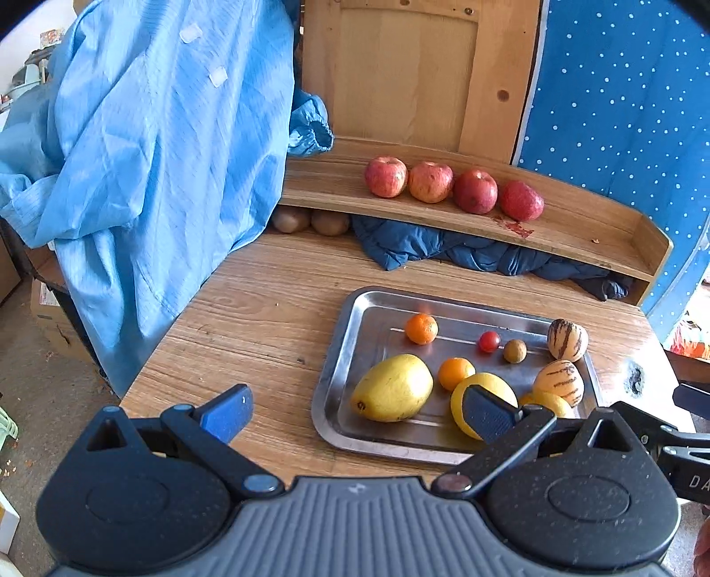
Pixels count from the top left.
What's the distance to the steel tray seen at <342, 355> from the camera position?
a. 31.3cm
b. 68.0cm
a. 31.3cm
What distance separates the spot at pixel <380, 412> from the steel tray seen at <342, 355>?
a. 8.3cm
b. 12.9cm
a. 8.3cm
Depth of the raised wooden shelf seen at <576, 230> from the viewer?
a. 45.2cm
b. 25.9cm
a. 45.2cm
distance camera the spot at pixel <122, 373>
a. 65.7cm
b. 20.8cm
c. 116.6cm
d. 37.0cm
d. 37.0cm
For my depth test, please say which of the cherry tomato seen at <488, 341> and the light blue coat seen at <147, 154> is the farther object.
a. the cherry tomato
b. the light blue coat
a. the cherry tomato
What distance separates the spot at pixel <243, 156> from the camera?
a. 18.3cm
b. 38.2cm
b. 38.2cm
